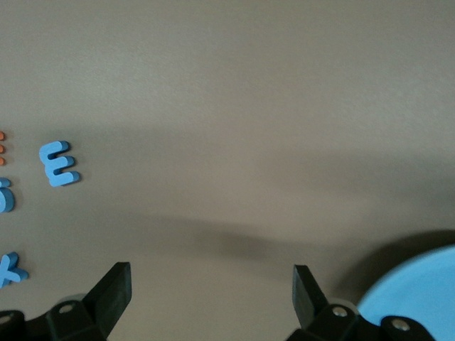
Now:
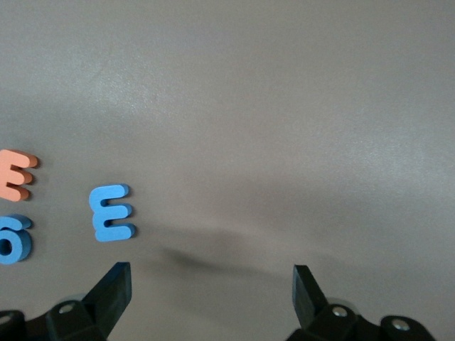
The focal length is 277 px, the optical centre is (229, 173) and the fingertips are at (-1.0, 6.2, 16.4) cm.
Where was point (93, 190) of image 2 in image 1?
[41, 148]
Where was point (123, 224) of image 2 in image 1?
[68, 171]
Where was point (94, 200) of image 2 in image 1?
[43, 155]
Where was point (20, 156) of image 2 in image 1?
out of view
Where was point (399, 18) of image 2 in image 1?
out of view
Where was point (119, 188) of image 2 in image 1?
[57, 144]
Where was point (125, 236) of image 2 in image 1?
[69, 180]
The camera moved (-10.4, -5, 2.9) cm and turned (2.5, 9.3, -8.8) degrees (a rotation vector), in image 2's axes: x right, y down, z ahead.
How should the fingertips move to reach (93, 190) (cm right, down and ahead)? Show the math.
Match in image 1: (41, 148)
Lens distortion: small
Corrected for the turn = (41, 148) rotated by (-2.5, -9.3, 8.8) degrees = (-26, 122)
Disparity in x = -26 - 93 = -119 px
Pixels from centre = -26 - 229 = -255 px
Depth = (focal length · move right - pixels from centre · move ahead) / disparity = (277 · (-10.4) - (-255) · 2.9) / (-119) = (-2880.8 - (-739.5)) / (-119) = -2141.3 / (-119) = 18.0 cm
Right of the camera = (x - centre x) · depth / focal length = (93 - 229) · 18.0 / 277 = -8.8 cm
Down from the camera = (y - centre y) · depth / focal length = (190 - 173) · 18.0 / 277 = 1.1 cm
From the fingertips = (right, down, depth) - fingertips = (-8.8, 1.1, 18.0) - (-1.0, 6.2, 16.4) = (-7.8, -5.1, 1.6) cm
Between the fingers? no
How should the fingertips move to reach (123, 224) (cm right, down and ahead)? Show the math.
Match in image 1: (68, 171)
Lens distortion: small
Corrected for the turn = (68, 171) rotated by (-2.5, -9.3, 8.8) degrees = (3, 152)
Disparity in x = 3 - 123 = -120 px
Pixels from centre = 3 - 229 = -226 px
Depth = (focal length · move right - pixels from centre · move ahead) / disparity = (277 · (-10.4) - (-226) · 2.9) / (-120) = (-2880.8 - (-655.4)) / (-120) = -2225.4 / (-120) = 18.5 cm
Right of the camera = (x - centre x) · depth / focal length = (123 - 229) · 18.5 / 277 = -7.1 cm
Down from the camera = (y - centre y) · depth / focal length = (224 - 173) · 18.5 / 277 = 3.4 cm
From the fingertips = (right, down, depth) - fingertips = (-7.1, 3.4, 18.5) - (-1.0, 6.2, 16.4) = (-6.1, -2.8, 2.1) cm
Between the fingers? no
